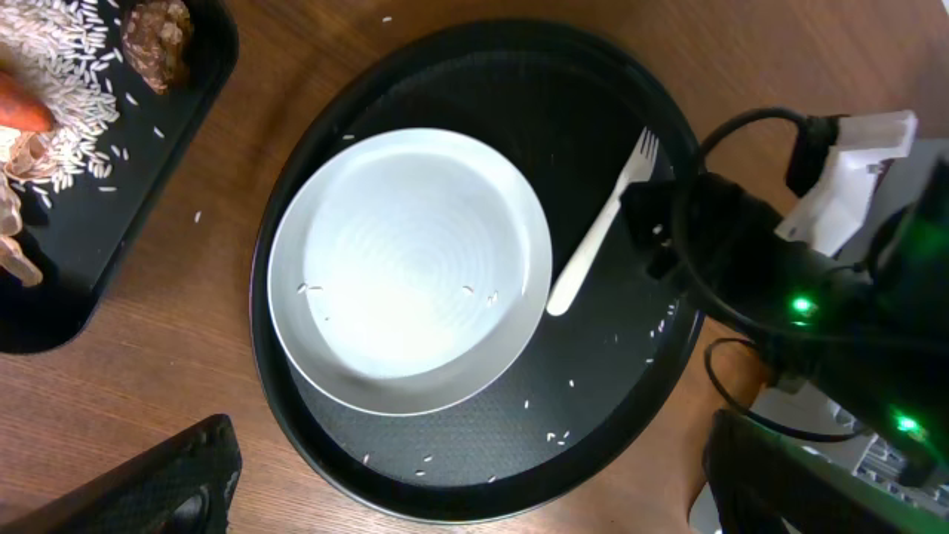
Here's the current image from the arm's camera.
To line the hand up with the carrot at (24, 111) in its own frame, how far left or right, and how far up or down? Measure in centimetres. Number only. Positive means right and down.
(-20.7, -4.0)

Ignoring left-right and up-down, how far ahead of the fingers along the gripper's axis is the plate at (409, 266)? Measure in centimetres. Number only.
21.8

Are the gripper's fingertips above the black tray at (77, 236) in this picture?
no

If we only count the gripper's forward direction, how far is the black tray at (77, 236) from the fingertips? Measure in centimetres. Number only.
15.6

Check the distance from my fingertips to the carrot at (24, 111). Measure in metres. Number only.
0.262

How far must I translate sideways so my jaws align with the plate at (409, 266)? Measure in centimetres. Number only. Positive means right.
-4.5

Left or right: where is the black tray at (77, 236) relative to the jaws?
left

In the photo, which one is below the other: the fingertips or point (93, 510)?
point (93, 510)

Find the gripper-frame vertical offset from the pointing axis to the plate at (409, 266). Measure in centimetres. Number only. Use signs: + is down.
6.8

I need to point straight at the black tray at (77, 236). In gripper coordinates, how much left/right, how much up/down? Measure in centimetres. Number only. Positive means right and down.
(-20.5, 2.1)

